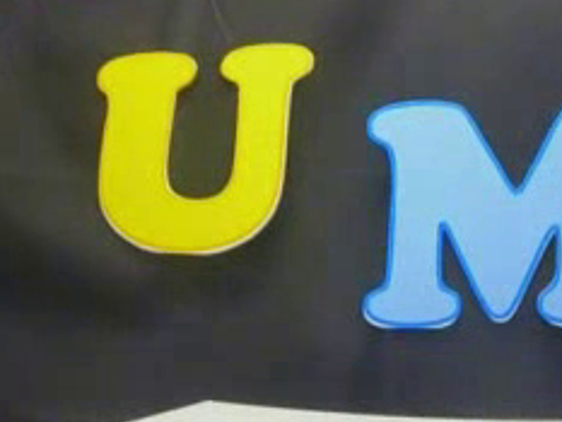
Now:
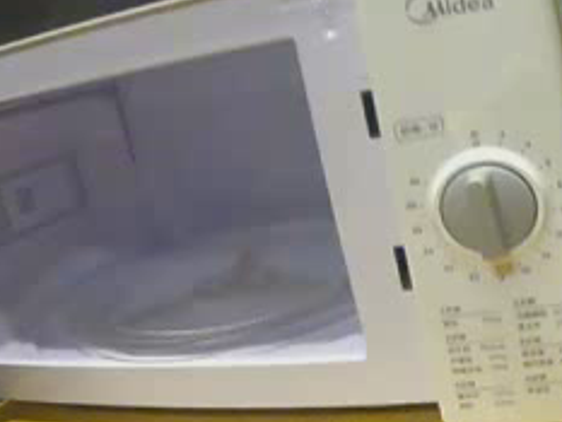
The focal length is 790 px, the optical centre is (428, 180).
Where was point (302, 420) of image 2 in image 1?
out of view
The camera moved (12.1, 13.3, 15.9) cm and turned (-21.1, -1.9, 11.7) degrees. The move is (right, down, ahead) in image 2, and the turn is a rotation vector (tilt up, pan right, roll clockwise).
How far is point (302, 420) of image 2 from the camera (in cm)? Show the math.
Same point in image 1: out of view, so can't triangulate
Estimated depth ≈ 35.6 cm
